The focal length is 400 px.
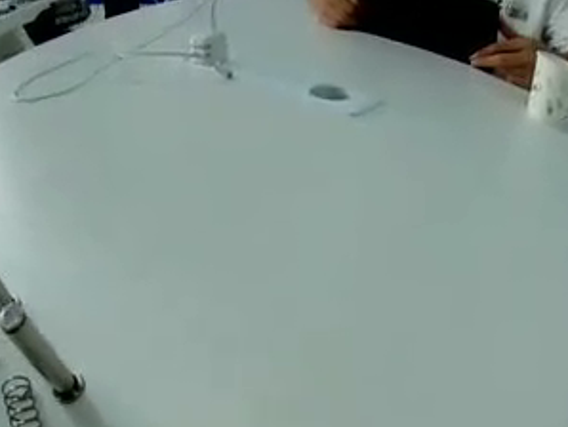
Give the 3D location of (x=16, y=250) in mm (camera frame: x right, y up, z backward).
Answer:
(-178, -17, -225)

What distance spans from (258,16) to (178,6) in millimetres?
264

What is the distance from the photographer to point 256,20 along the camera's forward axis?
687mm

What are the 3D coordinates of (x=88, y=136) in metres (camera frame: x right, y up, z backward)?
(-0.179, 0.078, -0.340)

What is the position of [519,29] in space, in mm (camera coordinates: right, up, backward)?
(522, 441, -729)

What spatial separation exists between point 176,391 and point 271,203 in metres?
0.138

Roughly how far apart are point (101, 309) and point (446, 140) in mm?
313

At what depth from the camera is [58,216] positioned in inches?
9.87

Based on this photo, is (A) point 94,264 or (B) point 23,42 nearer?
(A) point 94,264

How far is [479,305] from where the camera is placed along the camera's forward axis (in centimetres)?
19.9

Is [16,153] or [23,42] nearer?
[16,153]

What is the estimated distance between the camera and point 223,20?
0.690 meters

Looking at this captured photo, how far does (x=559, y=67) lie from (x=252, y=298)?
448mm

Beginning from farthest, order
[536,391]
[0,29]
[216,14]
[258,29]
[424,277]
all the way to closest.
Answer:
1. [0,29]
2. [216,14]
3. [258,29]
4. [424,277]
5. [536,391]

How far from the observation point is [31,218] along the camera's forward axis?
0.820ft

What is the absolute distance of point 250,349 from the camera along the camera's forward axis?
17.6cm

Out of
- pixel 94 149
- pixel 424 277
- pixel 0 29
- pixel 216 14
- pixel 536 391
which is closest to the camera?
pixel 536 391

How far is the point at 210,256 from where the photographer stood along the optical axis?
22.3cm

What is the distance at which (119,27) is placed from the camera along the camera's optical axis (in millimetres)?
716

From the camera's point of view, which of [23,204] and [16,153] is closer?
[23,204]

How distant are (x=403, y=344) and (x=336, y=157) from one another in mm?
166

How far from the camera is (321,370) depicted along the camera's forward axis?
0.555 ft

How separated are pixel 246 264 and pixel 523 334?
0.524ft
